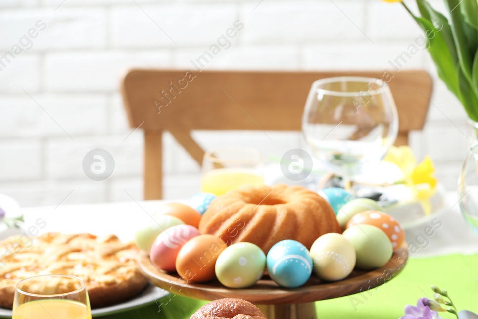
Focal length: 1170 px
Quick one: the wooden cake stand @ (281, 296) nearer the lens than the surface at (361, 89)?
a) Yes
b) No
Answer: a)
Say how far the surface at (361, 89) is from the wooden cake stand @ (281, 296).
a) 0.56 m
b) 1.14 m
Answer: a)
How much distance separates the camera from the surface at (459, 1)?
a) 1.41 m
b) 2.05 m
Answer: a)
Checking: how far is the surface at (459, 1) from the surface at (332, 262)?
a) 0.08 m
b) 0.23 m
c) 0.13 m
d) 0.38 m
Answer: d)
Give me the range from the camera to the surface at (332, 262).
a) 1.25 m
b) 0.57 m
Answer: a)
